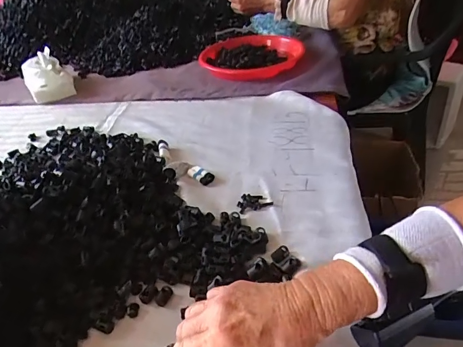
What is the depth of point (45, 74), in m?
0.77
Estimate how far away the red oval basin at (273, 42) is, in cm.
74.1
